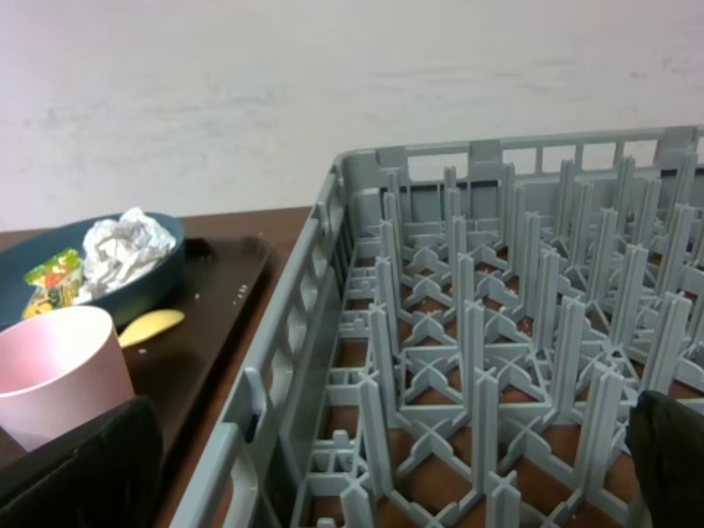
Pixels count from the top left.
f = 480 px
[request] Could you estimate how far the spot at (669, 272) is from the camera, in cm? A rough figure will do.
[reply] 34cm
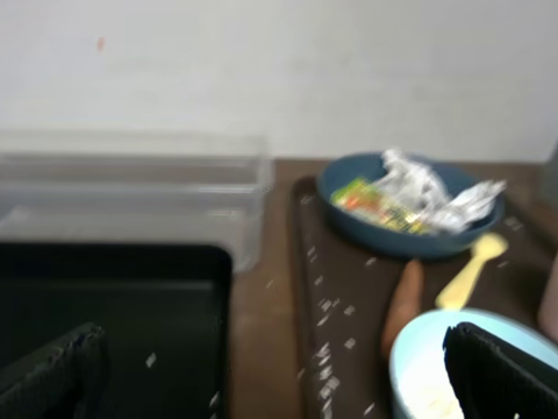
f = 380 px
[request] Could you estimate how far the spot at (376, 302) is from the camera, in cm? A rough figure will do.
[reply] 34cm
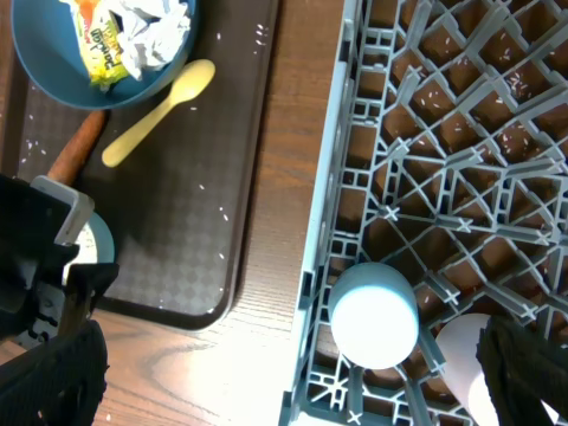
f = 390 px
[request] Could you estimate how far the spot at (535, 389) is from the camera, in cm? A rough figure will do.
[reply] 7cm
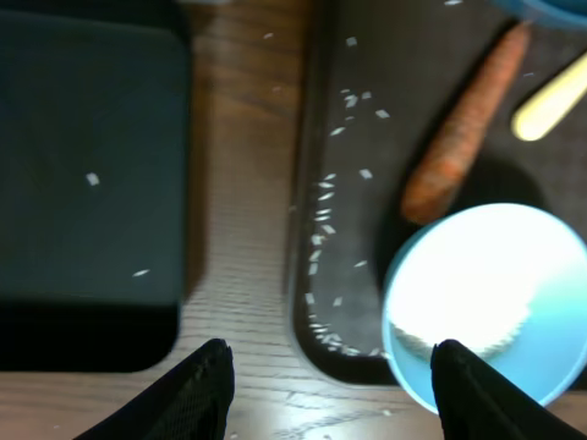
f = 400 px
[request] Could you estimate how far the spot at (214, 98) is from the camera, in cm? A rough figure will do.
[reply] 23cm
